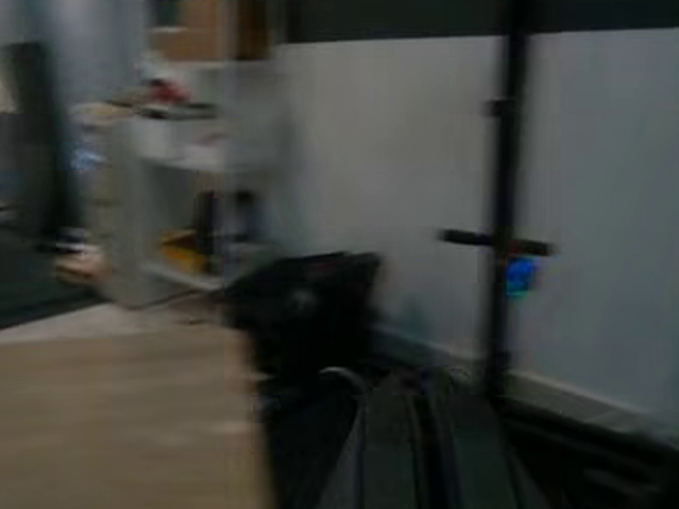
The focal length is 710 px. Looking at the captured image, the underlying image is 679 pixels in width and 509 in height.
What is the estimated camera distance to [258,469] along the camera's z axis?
0.47 metres

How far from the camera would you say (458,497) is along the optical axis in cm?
7.5

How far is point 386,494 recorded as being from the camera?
0.08 metres

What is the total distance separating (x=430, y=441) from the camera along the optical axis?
0.08 meters

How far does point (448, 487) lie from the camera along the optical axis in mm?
77

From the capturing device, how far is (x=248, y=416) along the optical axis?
0.55m
